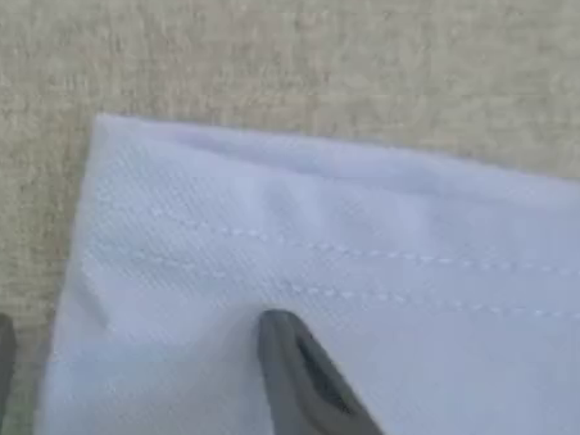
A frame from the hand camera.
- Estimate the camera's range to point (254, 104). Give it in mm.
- 114 millimeters.
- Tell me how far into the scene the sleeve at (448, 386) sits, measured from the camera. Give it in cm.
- 11.5 centimeters.
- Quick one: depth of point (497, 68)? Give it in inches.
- 5.1 inches.
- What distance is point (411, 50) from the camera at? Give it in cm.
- 12.5 centimeters.
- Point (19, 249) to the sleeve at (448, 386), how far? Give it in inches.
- 3.0 inches.
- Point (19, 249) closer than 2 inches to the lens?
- No.
